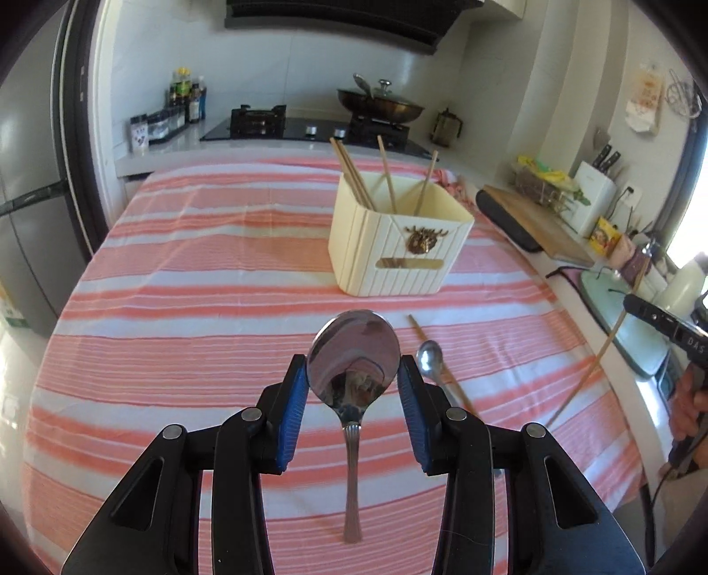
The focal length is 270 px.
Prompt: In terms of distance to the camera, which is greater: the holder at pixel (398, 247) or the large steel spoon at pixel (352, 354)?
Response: The holder

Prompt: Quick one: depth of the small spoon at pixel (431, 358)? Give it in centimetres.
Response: ~28.5 cm

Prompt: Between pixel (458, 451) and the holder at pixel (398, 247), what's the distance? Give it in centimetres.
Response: ~26.8 cm

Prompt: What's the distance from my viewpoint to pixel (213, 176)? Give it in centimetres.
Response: ~54.1 cm

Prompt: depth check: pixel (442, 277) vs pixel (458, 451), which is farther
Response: Pixel (442, 277)

